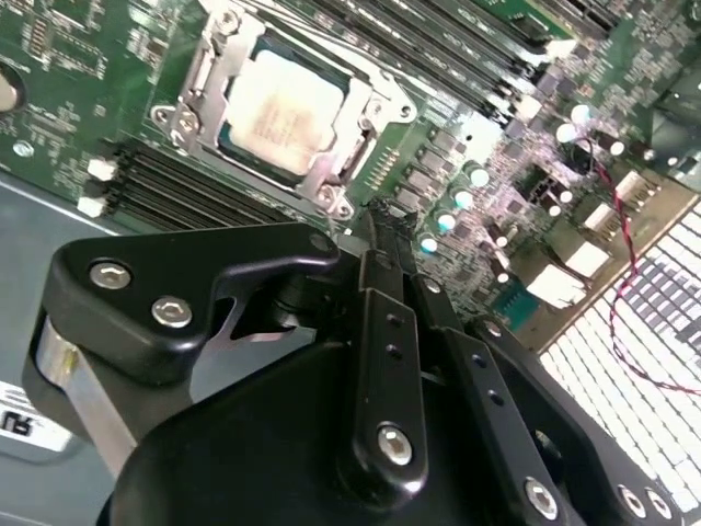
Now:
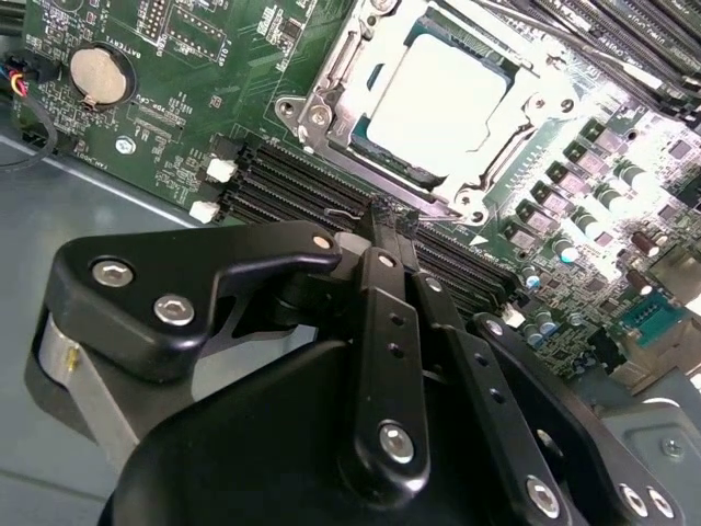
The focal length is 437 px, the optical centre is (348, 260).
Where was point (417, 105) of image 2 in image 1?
[269, 112]
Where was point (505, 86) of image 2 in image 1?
[342, 93]
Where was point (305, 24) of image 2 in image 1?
[168, 43]
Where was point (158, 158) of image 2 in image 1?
[54, 160]
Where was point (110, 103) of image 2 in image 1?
[4, 111]
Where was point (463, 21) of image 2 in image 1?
[298, 39]
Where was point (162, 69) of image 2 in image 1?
[50, 82]
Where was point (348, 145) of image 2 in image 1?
[217, 148]
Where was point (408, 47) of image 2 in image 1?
[253, 62]
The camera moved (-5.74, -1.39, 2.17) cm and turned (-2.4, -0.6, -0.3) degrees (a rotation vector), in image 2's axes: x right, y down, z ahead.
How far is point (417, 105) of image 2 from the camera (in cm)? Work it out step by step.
In image 1: (269, 112)
Lens distortion: small
Corrected for the turn = (269, 112) rotated by (2.4, 0.6, 0.3) degrees = (273, 91)
Parallax in x = 273 - 417 = -144 px
Pixels from centre = 273 - 348 = -75 px
Depth = (focal length × move right - pixels from centre × move ahead) / parallax = (437 × (-5.74) - (-75) × 2.17) / (-144) = (-2508.38 - (-162.75)) / (-144) = -2345.63 / (-144) = 16.3 cm
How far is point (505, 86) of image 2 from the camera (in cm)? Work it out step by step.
In image 1: (342, 93)
Lens distortion: small
Corrected for the turn = (342, 93) rotated by (2.4, 0.6, 0.3) degrees = (347, 72)
Parallax in x = 347 - 505 = -158 px
Pixels from centre = 347 - 348 = -1 px
Depth = (focal length × move right - pixels from centre × move ahead) / parallax = (437 × (-5.74) - (-1) × 2.17) / (-158) = (-2508.38 - (-2.17)) / (-158) = -2506.21 / (-158) = 15.9 cm
